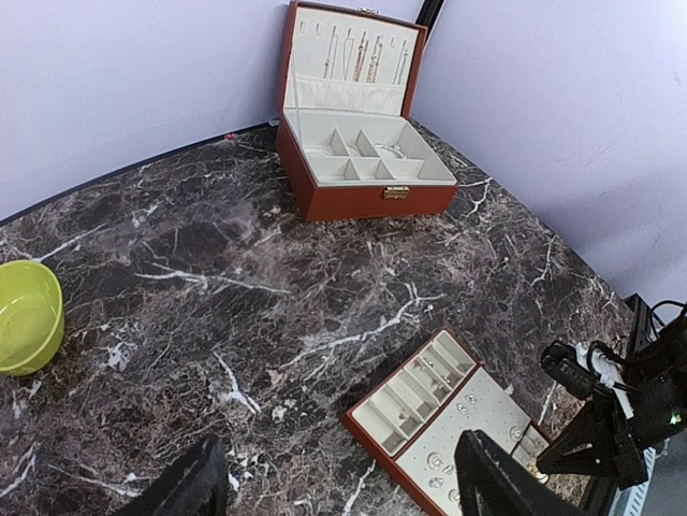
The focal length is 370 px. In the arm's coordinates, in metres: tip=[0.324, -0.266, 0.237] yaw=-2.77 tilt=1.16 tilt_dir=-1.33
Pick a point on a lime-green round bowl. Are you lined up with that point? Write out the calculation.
Lime-green round bowl: at (32, 312)
Spot straight below the gripper: (266, 501)
Gap right in the image ≈ -0.254 m
Gap up in the image ≈ 0.125 m
Image right, in the arm's axes = (cos(yaw), sin(yaw)) = (cos(-2.77), sin(-2.77)) = (-0.932, -0.363)
Image up, in the arm's axes = (-sin(yaw), cos(yaw)) = (0.363, -0.932)
Move = gap right * image right + gap up * image up = -0.254 * (-0.932, -0.363) + 0.125 * (0.363, -0.932) = (0.282, -0.024) m
Target = tip + move = (0.324, -0.266) + (0.282, -0.024) = (0.606, -0.290) m
Length of the move = sqrt(0.282^2 + (-0.024)^2) = 0.283 m
Lined up (within 0.02 m)? 0.283 >= 0.02, so no
